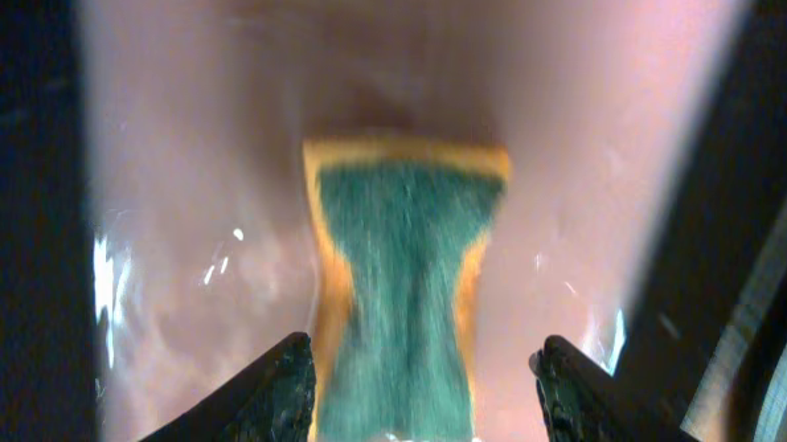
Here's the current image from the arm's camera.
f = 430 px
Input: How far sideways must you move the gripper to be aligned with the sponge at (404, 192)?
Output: left: 0.5 centimeters
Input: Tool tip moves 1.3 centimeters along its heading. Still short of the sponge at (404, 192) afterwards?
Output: yes
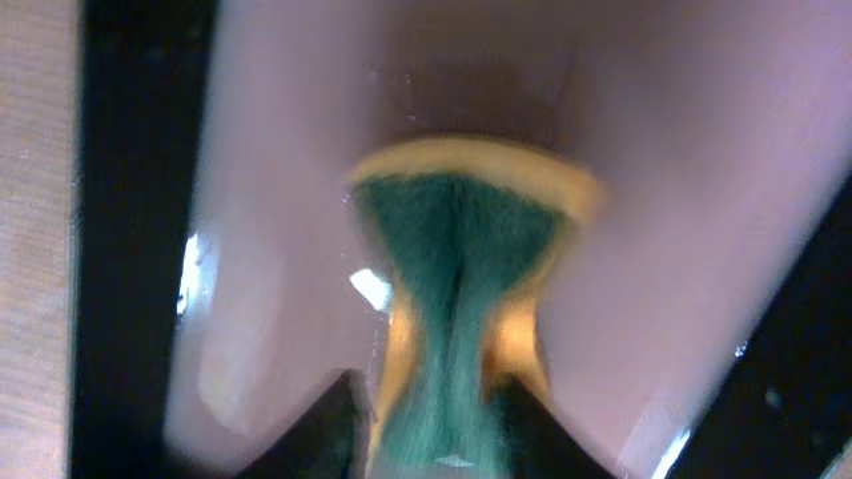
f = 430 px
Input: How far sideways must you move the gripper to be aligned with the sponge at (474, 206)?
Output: right: 1.0 centimeters
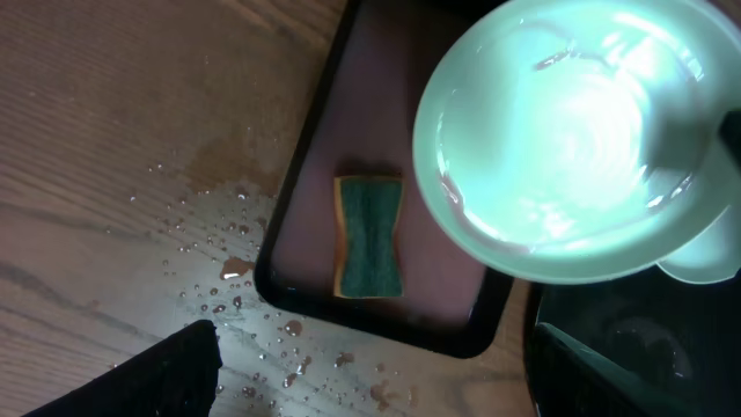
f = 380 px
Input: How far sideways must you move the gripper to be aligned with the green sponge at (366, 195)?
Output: left: 0.5 centimeters
